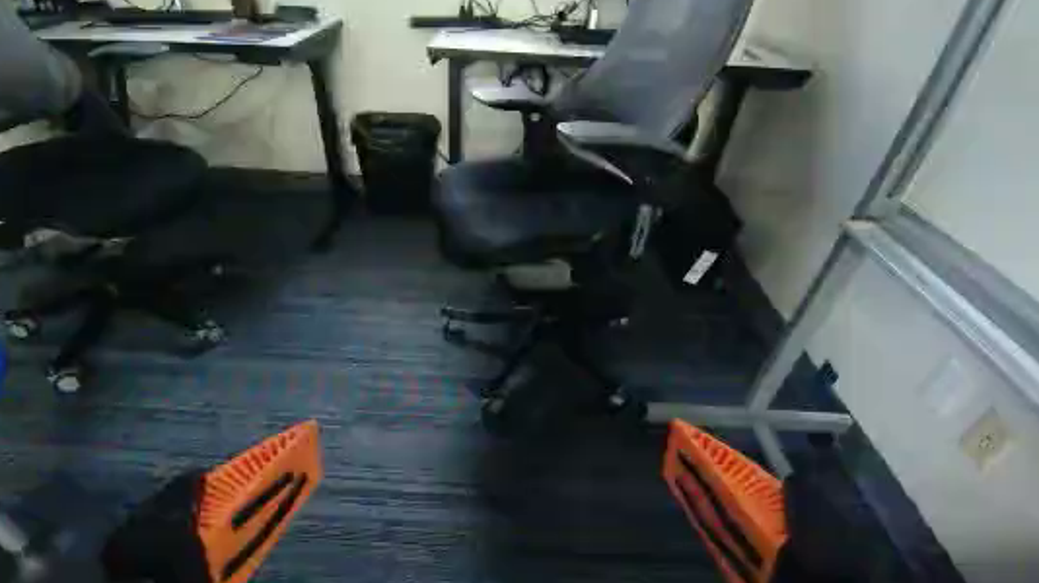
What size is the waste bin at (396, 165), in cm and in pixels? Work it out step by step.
True size: about 42.9 cm
Edge pixels: (396, 113), (396, 212)
Size in the image = 212 - 113 = 99 px
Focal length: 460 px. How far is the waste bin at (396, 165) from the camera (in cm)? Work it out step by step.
Distance from the camera = focal length * true size / size in the image = 460 * 42.9 / 99 = 199.3 cm
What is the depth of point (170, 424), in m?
1.237
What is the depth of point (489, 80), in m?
1.968
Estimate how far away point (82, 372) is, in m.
1.343
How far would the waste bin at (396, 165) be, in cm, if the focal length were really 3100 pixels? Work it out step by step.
Distance from the camera = focal length * true size / size in the image = 3100 * 42.9 / 99 = 1343.3 cm
